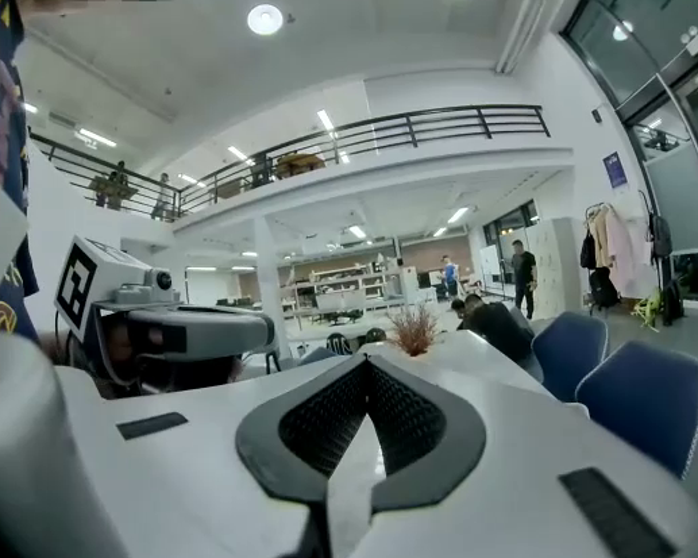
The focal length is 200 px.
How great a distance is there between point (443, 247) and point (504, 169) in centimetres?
392.3

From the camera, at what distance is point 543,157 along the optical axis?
6.581 feet

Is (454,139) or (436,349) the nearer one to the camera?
(436,349)

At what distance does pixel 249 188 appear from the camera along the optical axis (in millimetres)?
3491

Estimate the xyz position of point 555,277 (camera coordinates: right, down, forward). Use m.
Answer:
(3.557, 0.078, 2.554)

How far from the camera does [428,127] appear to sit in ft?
8.560

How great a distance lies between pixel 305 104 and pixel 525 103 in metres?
4.860

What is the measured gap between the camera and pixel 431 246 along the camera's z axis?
6.179 metres

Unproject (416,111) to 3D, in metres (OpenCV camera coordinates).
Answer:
(1.071, -2.733, 2.580)

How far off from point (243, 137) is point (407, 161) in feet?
16.683

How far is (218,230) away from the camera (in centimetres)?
345.5

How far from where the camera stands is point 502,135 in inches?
91.26

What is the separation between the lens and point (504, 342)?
157.6cm

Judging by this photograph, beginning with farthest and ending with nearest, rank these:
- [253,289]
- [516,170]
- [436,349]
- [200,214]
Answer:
[253,289] > [200,214] > [516,170] > [436,349]

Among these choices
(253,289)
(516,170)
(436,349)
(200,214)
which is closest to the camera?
(436,349)

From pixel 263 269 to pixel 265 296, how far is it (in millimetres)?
415

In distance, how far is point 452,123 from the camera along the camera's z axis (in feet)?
8.238

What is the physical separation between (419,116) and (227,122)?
3.977m

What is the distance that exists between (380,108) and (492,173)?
2.243m

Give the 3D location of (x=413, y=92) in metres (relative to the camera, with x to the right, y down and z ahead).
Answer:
(1.116, -3.341, 2.681)

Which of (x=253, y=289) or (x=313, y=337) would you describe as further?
(x=253, y=289)

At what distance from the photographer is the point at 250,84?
276.3 centimetres

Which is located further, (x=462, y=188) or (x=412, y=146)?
(x=462, y=188)
